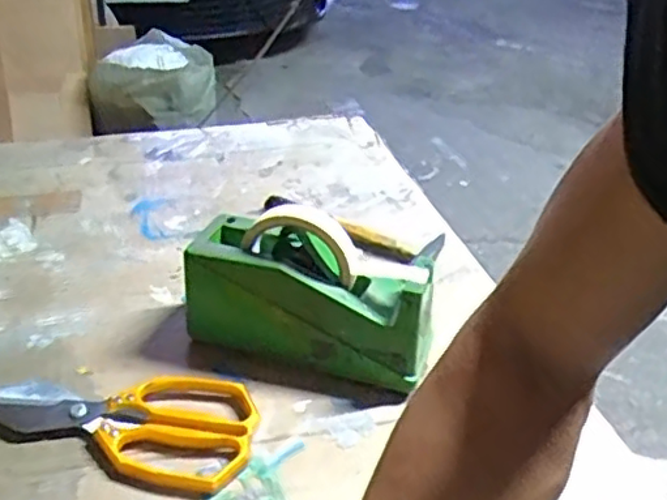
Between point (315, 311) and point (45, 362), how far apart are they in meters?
0.239

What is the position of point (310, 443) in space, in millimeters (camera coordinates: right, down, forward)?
(-18, 144, 559)

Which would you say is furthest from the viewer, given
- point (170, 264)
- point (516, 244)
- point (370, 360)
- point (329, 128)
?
point (516, 244)

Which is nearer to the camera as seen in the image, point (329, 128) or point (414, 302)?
point (414, 302)

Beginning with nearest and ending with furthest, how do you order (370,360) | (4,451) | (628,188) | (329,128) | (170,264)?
(628,188) < (4,451) < (370,360) < (170,264) < (329,128)

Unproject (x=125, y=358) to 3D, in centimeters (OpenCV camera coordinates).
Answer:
(-17.9, 9.3, 63.4)

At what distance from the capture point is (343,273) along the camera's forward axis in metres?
0.602

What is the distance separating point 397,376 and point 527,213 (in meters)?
1.986

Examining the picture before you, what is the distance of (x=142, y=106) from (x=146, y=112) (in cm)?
3.2

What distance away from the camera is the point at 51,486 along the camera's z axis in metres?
0.515

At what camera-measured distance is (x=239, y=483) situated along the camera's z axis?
52.5 cm

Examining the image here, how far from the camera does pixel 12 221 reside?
80.3cm

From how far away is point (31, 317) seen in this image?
26.28 inches

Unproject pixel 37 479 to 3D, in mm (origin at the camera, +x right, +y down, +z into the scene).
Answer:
(-210, 163, 519)

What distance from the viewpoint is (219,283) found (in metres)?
0.613

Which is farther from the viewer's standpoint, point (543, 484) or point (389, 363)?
point (389, 363)

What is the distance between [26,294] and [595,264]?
552 mm

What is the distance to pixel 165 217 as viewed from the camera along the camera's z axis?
824mm

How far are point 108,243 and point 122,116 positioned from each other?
3.117 ft

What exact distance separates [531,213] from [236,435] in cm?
207.1

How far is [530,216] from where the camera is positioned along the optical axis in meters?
2.435

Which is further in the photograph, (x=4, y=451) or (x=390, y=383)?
(x=390, y=383)

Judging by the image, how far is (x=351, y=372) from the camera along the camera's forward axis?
610mm
